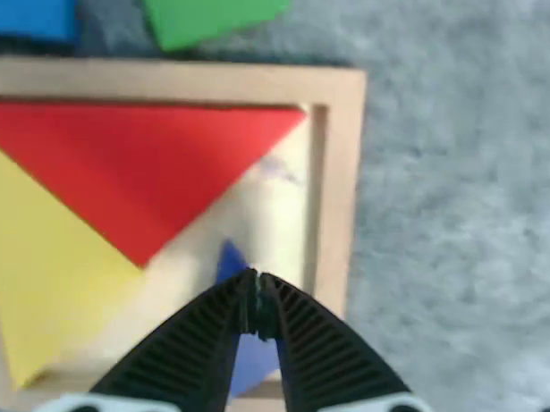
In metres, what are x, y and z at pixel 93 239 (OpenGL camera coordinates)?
(-0.055, -0.010, -0.125)

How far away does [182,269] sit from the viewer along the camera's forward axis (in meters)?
0.14

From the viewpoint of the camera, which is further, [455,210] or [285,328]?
[455,210]

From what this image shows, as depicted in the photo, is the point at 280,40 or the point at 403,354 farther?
the point at 403,354

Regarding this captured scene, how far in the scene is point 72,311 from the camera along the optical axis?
134 mm

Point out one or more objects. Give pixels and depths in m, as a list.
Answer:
- purple triangle (228,260): 0.130 m

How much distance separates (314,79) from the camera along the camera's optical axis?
0.11m

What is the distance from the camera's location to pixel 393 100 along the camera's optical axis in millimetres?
114

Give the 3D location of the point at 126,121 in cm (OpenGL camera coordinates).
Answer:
(-4.1, 2.3, -11.2)

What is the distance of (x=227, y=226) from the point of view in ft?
0.42

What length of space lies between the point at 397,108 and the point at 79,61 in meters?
0.09

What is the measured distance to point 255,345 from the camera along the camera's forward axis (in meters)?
0.14

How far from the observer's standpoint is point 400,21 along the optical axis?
0.351ft

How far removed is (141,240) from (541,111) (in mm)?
121

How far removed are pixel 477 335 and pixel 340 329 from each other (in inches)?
2.64

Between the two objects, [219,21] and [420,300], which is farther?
[420,300]

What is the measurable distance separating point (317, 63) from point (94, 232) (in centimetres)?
8.3

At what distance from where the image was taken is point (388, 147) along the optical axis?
118 mm
